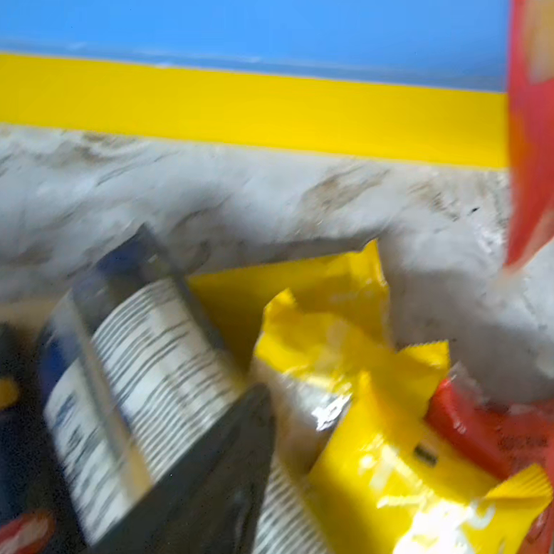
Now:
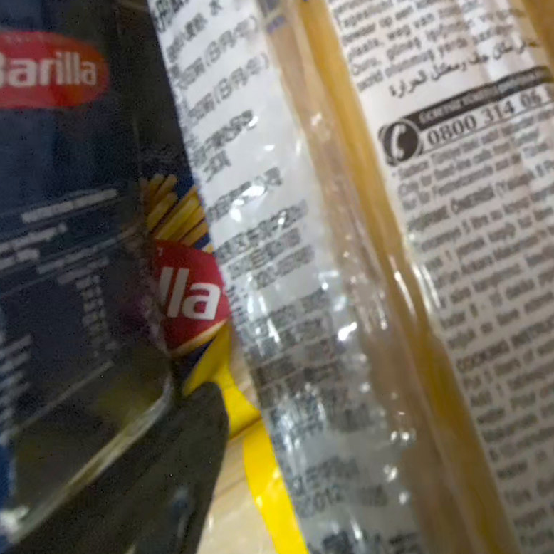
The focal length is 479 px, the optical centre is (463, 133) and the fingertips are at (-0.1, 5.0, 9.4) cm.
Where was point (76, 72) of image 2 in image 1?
[34, 532]
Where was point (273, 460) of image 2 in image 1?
out of view
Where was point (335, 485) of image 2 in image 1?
out of view
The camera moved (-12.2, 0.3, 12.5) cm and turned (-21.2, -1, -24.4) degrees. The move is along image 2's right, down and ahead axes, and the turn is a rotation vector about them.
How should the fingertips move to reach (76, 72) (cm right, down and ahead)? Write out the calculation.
Match in image 1: (34, 532)
Lens distortion: small, but non-square pixels can throw off triangulation
Depth ≈ 11.4 cm
Right of the camera = (x - centre x) * depth / focal length = (76 - 463) * 11.4 / 479 = -9.2 cm
Down from the camera = (y - centre y) * depth / focal length = (72 - 133) * 11.4 / 479 = -1.5 cm
Offset = (right, down, depth) - fingertips = (-9.2, -1.5, 11.4) - (-0.1, 5.0, 9.4) = (-9.1, -6.5, 2.0) cm
If I closed now, would that point be between the fingertips? no
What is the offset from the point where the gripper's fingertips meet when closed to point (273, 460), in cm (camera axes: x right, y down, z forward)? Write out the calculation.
Match in image 1: out of view, so can't triangulate
Depth ≈ 11.8 cm
Right of the camera ≈ -4.7 cm
Down from the camera ≈ 7.5 cm
Offset = (right, down, depth) - fingertips = (-4.7, 7.5, 11.8) - (-0.1, 5.0, 9.4) = (-4.6, 2.5, 2.4) cm
If I closed now, would that point be between the fingertips? no
